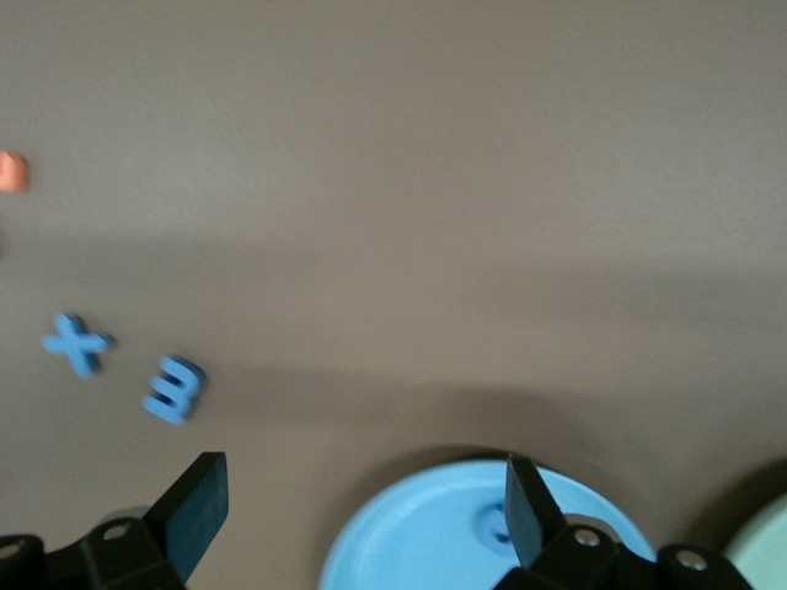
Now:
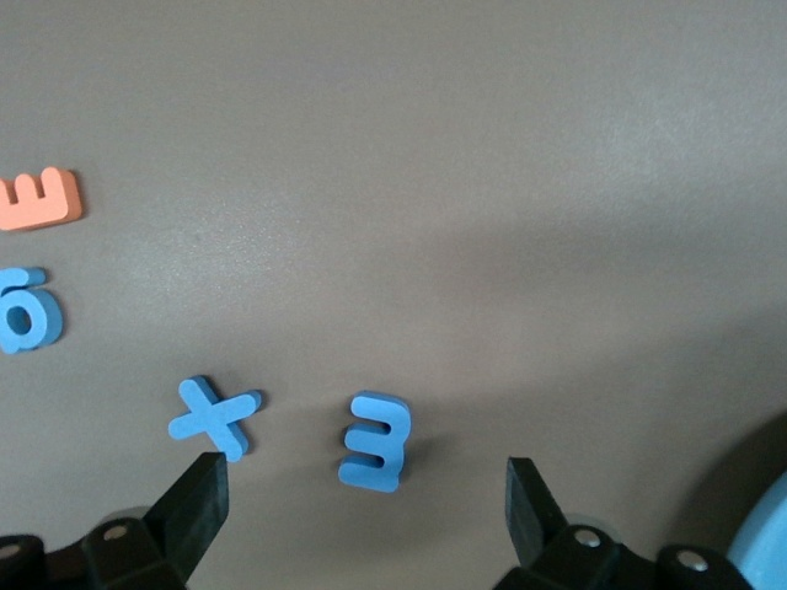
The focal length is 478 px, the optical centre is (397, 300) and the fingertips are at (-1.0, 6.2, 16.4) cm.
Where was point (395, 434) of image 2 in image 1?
[186, 389]
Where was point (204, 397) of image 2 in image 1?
[70, 329]
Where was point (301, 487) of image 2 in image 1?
[119, 405]
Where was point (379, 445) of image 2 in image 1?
[173, 393]
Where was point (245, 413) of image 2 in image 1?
[96, 348]
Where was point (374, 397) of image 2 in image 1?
[177, 361]
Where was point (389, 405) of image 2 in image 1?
[184, 369]
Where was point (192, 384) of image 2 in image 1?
[64, 318]
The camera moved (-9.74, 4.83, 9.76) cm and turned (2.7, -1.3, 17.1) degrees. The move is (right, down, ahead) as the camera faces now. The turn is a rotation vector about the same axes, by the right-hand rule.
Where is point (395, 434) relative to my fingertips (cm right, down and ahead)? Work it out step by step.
Same point in image 1: (186, 389)
Lens distortion: small
Without the rotation = (186, 389) rotated by (-2.7, 1.3, -17.1) degrees = (235, 468)
Disparity in x = 235 - 395 = -160 px
Pixels from centre = 235 - 397 = -162 px
Depth = (focal length * move right - pixels from centre * move ahead) / disparity = (478 * (-9.74) - (-162) * 9.76) / (-160) = (-4655.72 - (-1581.12)) / (-160) = -3074.6 / (-160) = 19.2 cm
Right of the camera = (x - centre x) * depth / focal length = (395 - 397) * 19.2 / 478 = -0.1 cm
Down from the camera = (y - centre y) * depth / focal length = (434 - 300) * 19.2 / 478 = 5.4 cm
Offset = (right, down, depth) - fingertips = (-0.1, 5.4, 19.2) - (-1.0, 6.2, 16.4) = (0.9, -0.8, 2.8) cm
Between the fingers? no
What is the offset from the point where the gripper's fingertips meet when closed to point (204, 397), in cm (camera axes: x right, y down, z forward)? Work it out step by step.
Same point in image 1: (70, 329)
Lens distortion: small
Without the rotation = (70, 329) rotated by (-2.7, 1.3, -17.1) degrees = (109, 444)
Disparity in x = 109 - 204 = -95 px
Pixels from centre = 109 - 397 = -288 px
Depth = (focal length * move right - pixels from centre * move ahead) / disparity = (478 * (-9.74) - (-288) * 9.76) / (-95) = (-4655.72 - (-2810.88)) / (-95) = -1844.84 / (-95) = 19.4 cm
Right of the camera = (x - centre x) * depth / focal length = (204 - 397) * 19.4 / 478 = -7.8 cm
Down from the camera = (y - centre y) * depth / focal length = (397 - 300) * 19.4 / 478 = 3.9 cm
Offset = (right, down, depth) - fingertips = (-7.8, 3.9, 19.4) - (-1.0, 6.2, 16.4) = (-6.8, -2.3, 3.0) cm
Between the fingers? no
